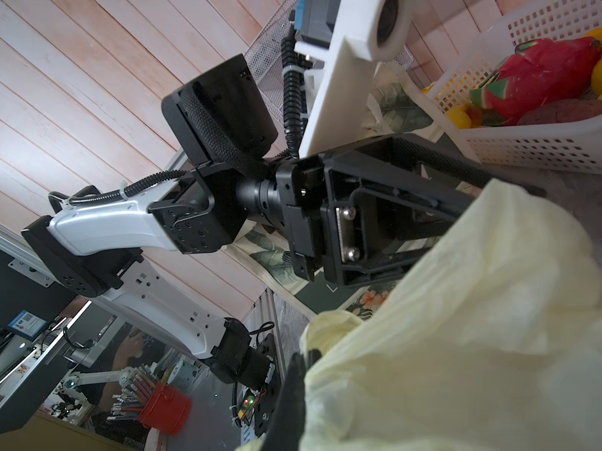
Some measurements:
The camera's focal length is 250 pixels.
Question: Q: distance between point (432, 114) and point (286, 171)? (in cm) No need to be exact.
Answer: roughly 25 centimeters

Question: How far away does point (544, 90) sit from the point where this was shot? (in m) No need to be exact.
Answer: roughly 0.32 meters

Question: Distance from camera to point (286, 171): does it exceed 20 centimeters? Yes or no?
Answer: no

